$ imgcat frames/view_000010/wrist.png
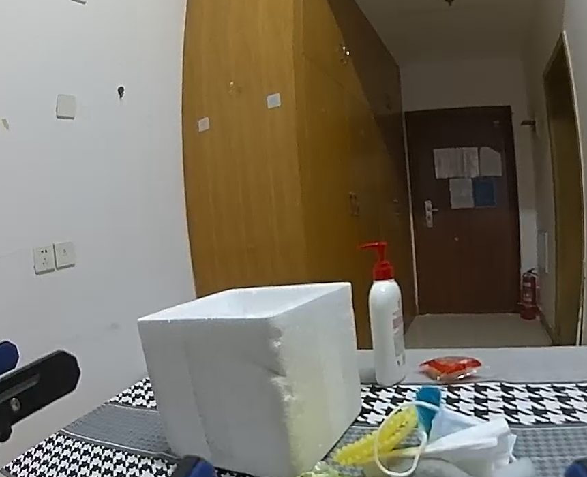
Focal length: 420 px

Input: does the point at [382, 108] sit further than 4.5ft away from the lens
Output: Yes
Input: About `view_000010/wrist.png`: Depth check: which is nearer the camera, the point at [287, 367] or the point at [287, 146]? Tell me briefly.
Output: The nearer one is the point at [287, 367].
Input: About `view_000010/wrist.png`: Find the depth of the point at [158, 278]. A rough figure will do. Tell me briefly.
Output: 6ft from the camera.
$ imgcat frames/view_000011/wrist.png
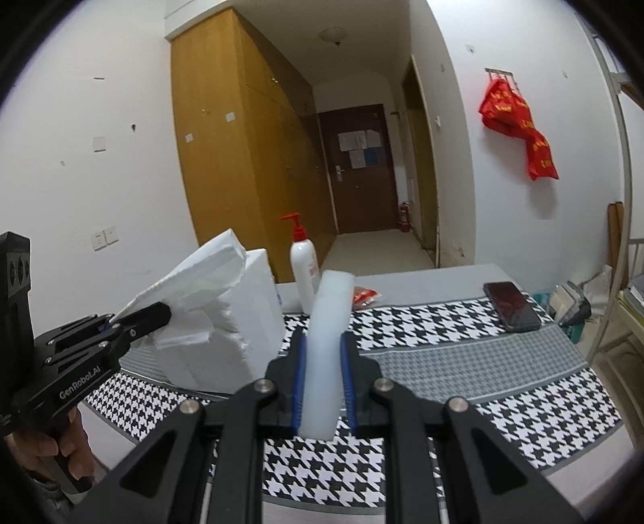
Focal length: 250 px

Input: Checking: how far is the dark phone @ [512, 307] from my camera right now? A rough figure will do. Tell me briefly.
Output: It's about 1ft away.
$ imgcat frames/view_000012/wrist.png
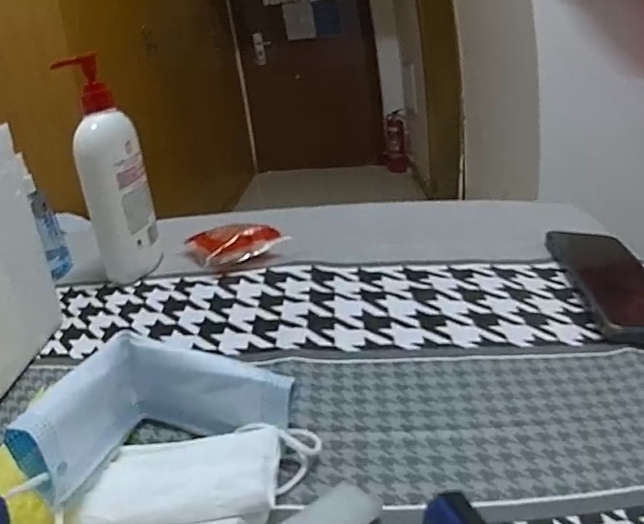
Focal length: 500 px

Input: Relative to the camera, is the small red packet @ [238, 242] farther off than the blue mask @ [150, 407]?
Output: Yes
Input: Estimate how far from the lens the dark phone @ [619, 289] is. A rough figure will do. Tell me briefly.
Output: Somewhere near 1ft.
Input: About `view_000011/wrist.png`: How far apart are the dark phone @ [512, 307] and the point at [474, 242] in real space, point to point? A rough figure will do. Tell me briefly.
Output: roughly 3ft
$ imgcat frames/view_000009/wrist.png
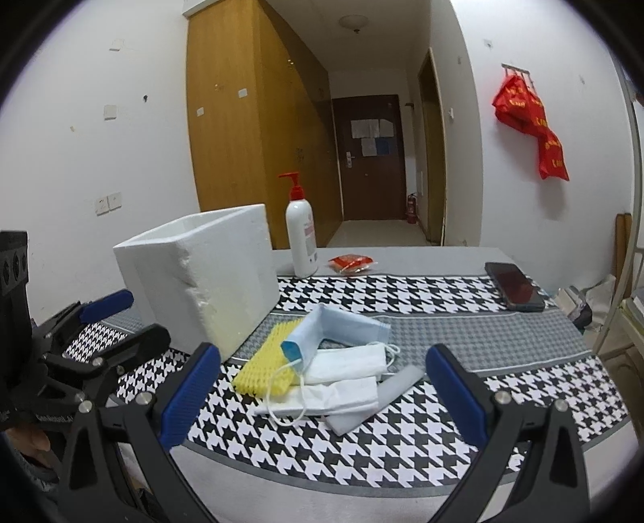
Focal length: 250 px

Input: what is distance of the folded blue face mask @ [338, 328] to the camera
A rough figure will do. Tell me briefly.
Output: Roughly 1ft.
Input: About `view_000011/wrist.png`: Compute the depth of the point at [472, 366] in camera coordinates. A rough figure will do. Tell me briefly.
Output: 1ft, roughly.
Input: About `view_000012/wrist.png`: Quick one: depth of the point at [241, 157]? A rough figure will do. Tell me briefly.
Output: Depth: 11ft.
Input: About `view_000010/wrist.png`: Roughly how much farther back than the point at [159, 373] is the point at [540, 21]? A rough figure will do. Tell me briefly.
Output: By about 6ft.
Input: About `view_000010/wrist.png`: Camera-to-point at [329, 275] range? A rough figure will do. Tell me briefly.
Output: About 6ft from the camera.
